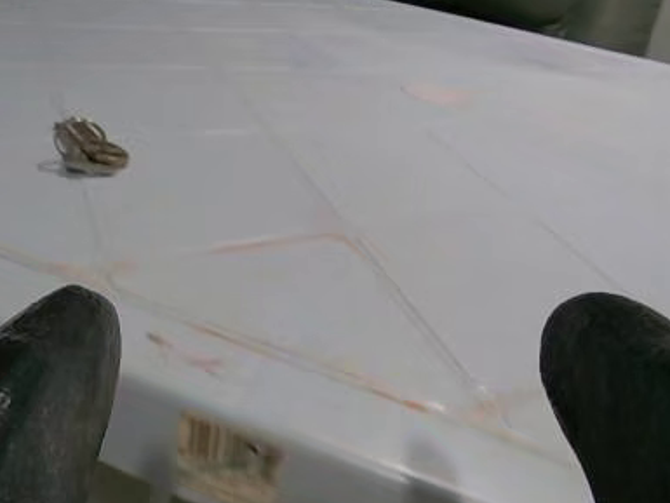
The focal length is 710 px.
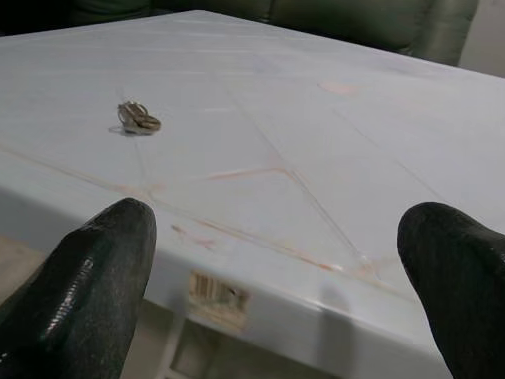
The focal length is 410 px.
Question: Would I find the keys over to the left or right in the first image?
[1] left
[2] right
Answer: 1

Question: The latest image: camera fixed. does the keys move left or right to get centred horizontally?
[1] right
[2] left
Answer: 1

